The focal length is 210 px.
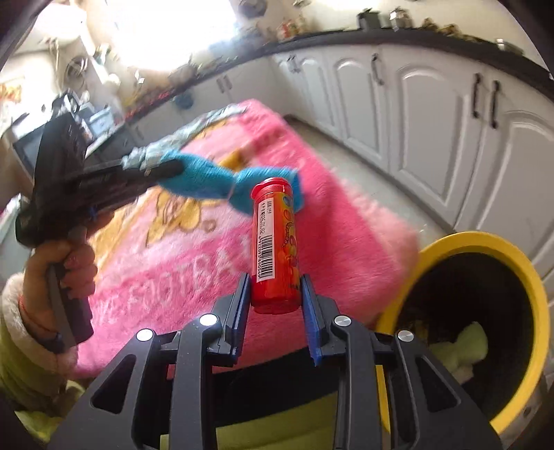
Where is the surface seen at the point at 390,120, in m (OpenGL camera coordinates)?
(0.449, 0.418, -0.664)

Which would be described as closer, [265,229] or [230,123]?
[265,229]

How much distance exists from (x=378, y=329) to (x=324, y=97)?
48.00 inches

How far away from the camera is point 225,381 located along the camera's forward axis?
0.591 feet

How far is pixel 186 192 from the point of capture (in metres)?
0.20

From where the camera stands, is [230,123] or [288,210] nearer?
[288,210]

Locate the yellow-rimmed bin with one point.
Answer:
(530, 277)

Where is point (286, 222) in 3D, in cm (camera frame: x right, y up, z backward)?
(0.7, 0.3, -13.2)

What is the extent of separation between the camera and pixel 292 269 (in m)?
0.12

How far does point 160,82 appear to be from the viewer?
1.50 meters

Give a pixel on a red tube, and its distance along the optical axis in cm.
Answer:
(277,242), 12.2 cm

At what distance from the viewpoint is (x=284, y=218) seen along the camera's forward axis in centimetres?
13.2

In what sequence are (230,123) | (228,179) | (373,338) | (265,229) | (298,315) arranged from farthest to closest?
(230,123), (228,179), (298,315), (265,229), (373,338)

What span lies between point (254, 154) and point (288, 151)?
67mm

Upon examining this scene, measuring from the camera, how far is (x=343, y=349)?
0.07 meters

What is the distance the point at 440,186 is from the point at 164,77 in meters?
2.32

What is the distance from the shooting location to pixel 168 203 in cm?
36.7

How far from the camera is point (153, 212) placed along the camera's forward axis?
1.200 ft

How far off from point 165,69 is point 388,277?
7.682 feet
